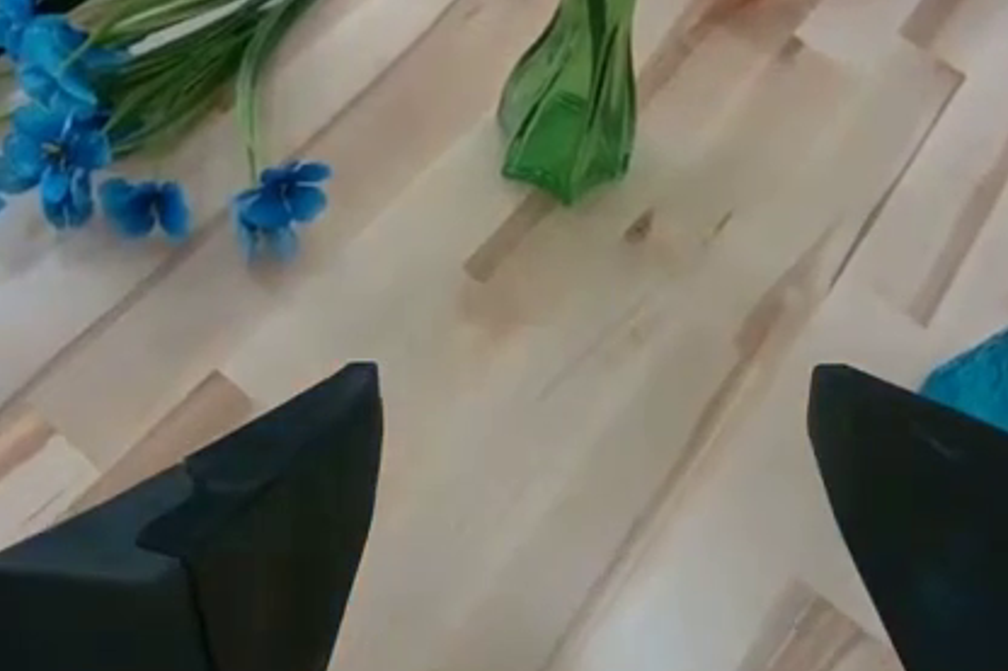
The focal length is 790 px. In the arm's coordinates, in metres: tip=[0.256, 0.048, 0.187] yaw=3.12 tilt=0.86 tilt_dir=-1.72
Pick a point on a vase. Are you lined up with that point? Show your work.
Vase: pixel (568, 93)
Going straight down, the gripper lands at: (484, 575)
Gap right in the image: about 0.024 m
Gap up in the image: about 0.176 m
Image right, in the arm's axes = (cos(yaw), sin(yaw)) = (cos(3.12), sin(3.12)) = (-1.000, 0.022)
Image up, in the arm's axes = (-sin(yaw), cos(yaw)) = (-0.022, -1.000)
Move = gap right * image right + gap up * image up = 0.024 * (-1.000, 0.022) + 0.176 * (-0.022, -1.000) = (-0.028, -0.175) m
New position = tip + move = (0.256, 0.048) + (-0.028, -0.175) = (0.228, -0.127) m
Distance to move = sqrt((-0.028)^2 + (-0.175)^2) = 0.177 m
Lined up (within 0.02 m)? 0.177 >= 0.02, so no
